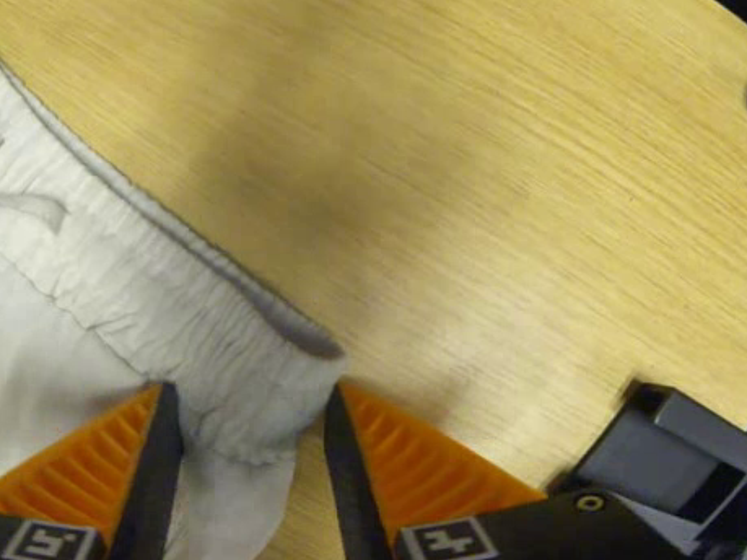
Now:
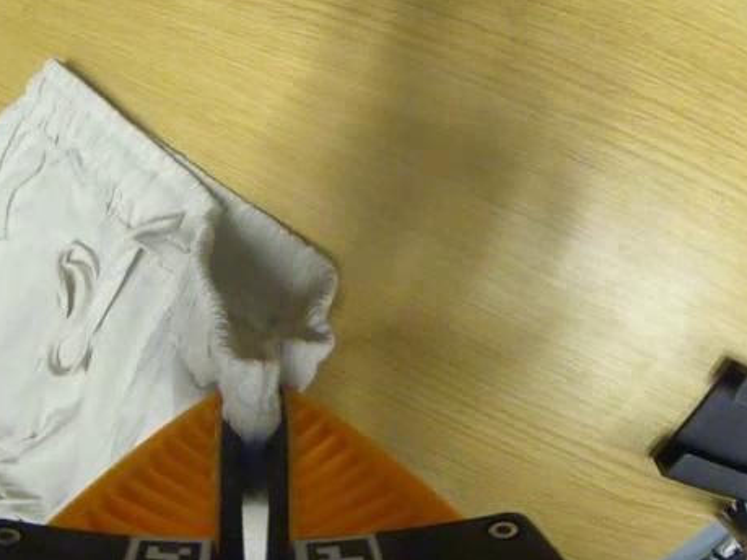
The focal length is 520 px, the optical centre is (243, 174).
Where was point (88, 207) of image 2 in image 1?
out of view
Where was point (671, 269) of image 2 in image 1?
[580, 268]
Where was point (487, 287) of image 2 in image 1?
[357, 263]
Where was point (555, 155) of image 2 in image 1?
[454, 124]
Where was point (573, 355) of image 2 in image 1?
[460, 360]
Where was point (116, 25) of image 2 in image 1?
out of view
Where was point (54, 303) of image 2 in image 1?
out of view
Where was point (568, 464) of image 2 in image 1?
hidden
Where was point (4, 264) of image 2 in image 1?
out of view
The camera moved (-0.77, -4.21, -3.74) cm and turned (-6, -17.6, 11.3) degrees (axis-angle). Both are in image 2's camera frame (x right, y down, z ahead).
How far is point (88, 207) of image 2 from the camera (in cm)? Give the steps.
Match in image 1: out of view, so can't triangulate
Depth by eye ≈ 24.7 cm
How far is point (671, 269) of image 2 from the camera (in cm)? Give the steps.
Match in image 1: (580, 268)
Lens distortion: too large to triangulate
Depth by eye ≈ 13.5 cm
